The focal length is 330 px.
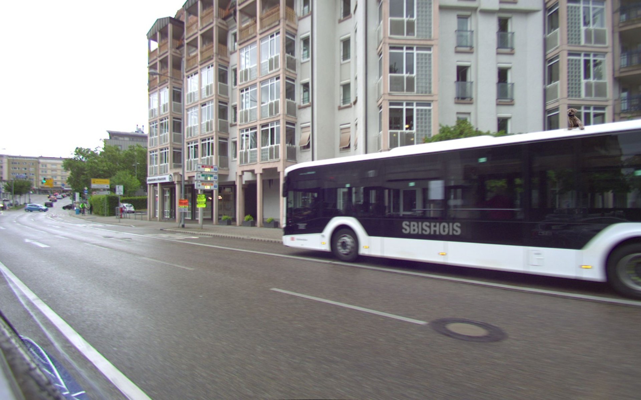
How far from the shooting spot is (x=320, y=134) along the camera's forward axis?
2053 centimetres

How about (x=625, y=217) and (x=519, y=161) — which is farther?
(x=519, y=161)

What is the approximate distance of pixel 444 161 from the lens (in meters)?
7.47

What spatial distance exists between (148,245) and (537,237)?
14309mm

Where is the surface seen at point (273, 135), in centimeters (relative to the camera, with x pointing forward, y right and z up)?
(2123, -266, 395)

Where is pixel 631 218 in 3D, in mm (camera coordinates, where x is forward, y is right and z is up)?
(5388, 5110, -314)

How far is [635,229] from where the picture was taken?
17.4ft

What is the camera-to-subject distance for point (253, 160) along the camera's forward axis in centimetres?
2239

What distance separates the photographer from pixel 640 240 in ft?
17.4

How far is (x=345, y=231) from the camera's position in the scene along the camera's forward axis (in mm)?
9179

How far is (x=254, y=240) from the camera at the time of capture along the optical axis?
16.2 m

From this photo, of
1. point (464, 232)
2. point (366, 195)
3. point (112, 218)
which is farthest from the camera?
point (112, 218)

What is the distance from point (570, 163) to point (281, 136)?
59.3ft

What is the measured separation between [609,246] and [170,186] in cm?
3339

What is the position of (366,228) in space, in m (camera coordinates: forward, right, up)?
(9.24, 1.41, -0.79)

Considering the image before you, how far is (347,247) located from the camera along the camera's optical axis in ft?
30.0

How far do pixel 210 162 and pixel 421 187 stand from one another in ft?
63.3

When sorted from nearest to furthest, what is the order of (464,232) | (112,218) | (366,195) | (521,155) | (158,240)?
1. (521,155)
2. (464,232)
3. (366,195)
4. (158,240)
5. (112,218)

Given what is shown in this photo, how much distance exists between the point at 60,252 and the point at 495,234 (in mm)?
13718

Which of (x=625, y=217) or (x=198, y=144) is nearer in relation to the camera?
(x=625, y=217)

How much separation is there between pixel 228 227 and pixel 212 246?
33.0ft

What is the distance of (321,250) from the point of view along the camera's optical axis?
974 centimetres

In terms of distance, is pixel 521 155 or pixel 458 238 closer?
pixel 521 155
